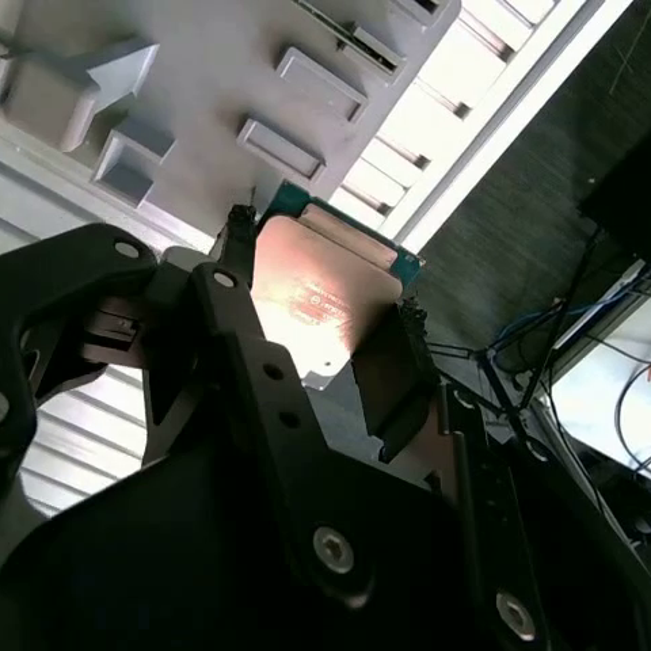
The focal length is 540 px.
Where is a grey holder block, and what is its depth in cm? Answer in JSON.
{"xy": [304, 73], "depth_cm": 31.8}
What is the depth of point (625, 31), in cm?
104.9
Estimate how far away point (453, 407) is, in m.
0.112
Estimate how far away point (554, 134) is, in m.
1.159
